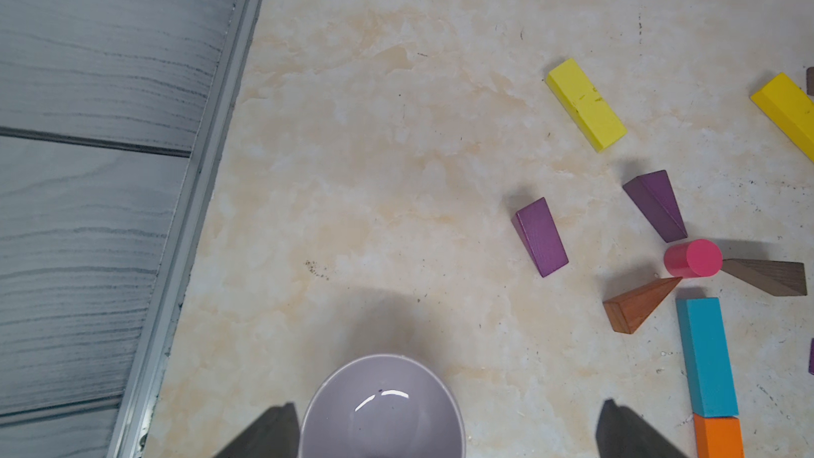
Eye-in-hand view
For a straight-on approach to the lilac bowl at pixel (383,433), what lateral and vertical repositioning does the gripper need first in m? Reply in plain English.
Translate 0.046 m left and 0.179 m down.
Along the tool's pointing axis, how far past the tip is the lilac bowl at pixel (383,433) in m? Reply in plain English.
0.113 m ahead.
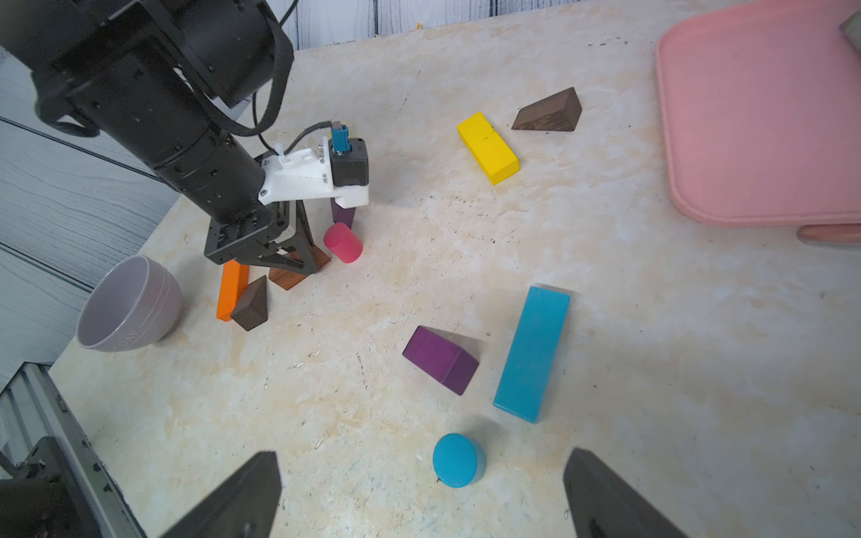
For a straight-on approach to the yellow bar at pixel (487,146), what lateral and vertical repositioning does the gripper need first in m? Reply in plain English.
Translate 0.061 m right and 0.069 m up.
Along the tool's pointing axis, how far past the tip is the orange bar at pixel (230,288) in m? Reply in plain English.
0.265 m ahead.
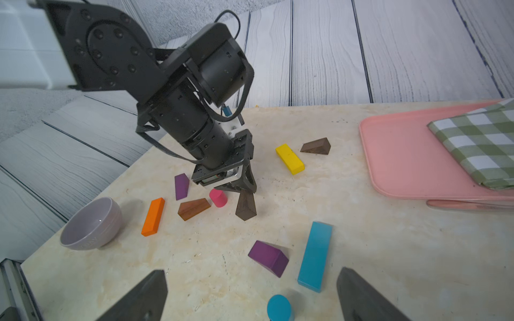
Along the tool's pointing axis, how far past the tip is the pink cylinder at pixel (218,198) in m? Reply in plain English.
0.246 m ahead.
